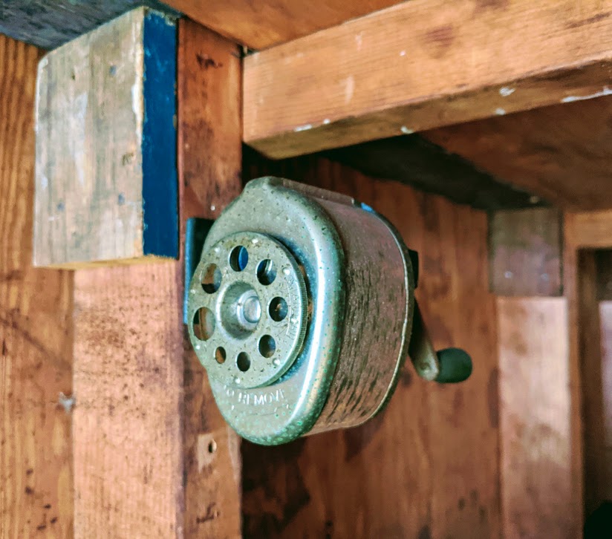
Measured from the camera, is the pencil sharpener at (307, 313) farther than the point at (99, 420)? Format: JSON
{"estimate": false}
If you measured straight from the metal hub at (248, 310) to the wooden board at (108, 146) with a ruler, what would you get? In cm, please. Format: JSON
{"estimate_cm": 9.0}
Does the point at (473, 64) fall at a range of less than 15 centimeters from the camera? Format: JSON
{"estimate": false}
